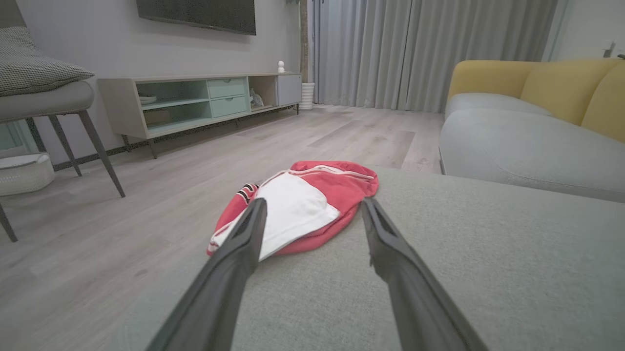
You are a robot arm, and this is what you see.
What is the depth value of the garment at pixel (298, 207)?
Answer:
0.29 m
Could you check if the low TV cabinet at pixel (205, 97) is closer to the camera than 0.99 m?
Answer:
No
Which is closest to the camera between pixel (329, 68) and pixel (131, 255)?
Answer:
Pixel (131, 255)
Depth to pixel (391, 55), please.
Answer:
3.30 m
